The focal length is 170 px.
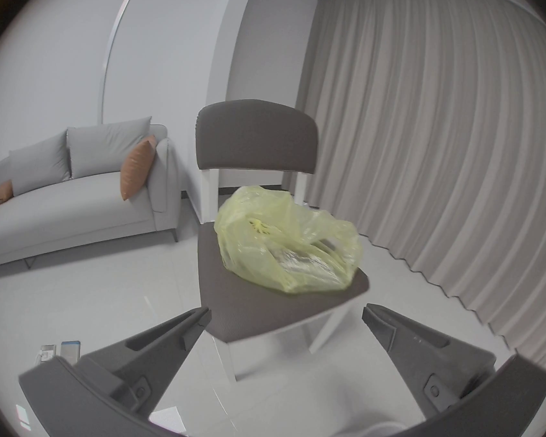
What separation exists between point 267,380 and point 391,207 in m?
1.406

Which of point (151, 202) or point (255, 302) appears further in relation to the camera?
point (151, 202)

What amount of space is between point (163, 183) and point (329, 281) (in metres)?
0.944

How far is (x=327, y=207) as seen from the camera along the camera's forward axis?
1749 millimetres

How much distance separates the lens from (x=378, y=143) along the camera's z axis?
1.221 m

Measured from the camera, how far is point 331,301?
0.300 meters

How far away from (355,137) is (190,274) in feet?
5.720

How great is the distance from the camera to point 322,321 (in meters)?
0.685

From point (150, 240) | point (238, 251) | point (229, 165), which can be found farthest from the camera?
point (150, 240)

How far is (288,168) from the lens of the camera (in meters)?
0.543

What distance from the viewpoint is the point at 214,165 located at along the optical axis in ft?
1.481

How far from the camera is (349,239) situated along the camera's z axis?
0.356m

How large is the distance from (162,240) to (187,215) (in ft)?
1.257

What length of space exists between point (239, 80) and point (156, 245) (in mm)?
1741

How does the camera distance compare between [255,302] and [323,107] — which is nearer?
[255,302]

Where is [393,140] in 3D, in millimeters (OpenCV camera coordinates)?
(981, -664, 1104)

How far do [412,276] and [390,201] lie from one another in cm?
63.4

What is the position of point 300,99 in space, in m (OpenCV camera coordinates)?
(0.333, -1.504, 1.816)

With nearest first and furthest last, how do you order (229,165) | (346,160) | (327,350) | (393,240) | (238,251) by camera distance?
1. (238,251)
2. (229,165)
3. (327,350)
4. (393,240)
5. (346,160)

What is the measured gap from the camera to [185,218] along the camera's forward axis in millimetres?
1334

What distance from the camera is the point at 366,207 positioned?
4.485 ft

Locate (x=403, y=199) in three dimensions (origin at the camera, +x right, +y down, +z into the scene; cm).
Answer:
(105.8, -16.2, 112.0)

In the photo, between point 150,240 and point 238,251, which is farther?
point 150,240
